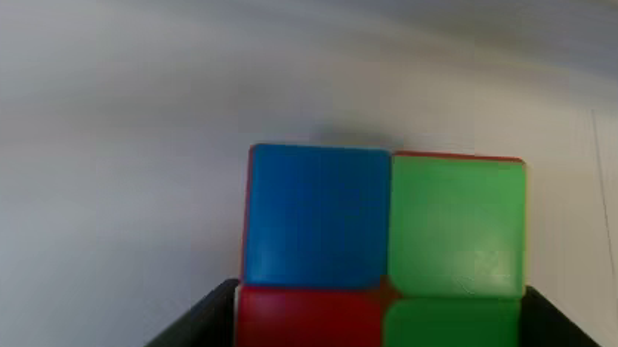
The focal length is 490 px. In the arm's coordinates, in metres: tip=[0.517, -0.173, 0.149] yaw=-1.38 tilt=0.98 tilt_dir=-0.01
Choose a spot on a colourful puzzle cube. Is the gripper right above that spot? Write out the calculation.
Colourful puzzle cube: pixel (383, 228)
Where the gripper would land: (379, 291)
Gap right in the picture ≈ -0.004 m
Gap up in the picture ≈ 0.010 m
Picture right, in the arm's axes = (cos(yaw), sin(yaw)) = (cos(-1.38), sin(-1.38)) = (0.190, -0.982)
Picture up, in the arm's axes = (-sin(yaw), cos(yaw)) = (0.982, 0.190)
Move = gap right * picture right + gap up * picture up = -0.004 * (0.190, -0.982) + 0.010 * (0.982, 0.190) = (0.009, 0.006) m
Goal = tip + move = (0.517, -0.173) + (0.009, 0.006) = (0.526, -0.167) m
Length of the move = sqrt(0.009^2 + 0.006^2) = 0.011 m
Lined up (within 0.02 m)? 0.011 < 0.02, so yes
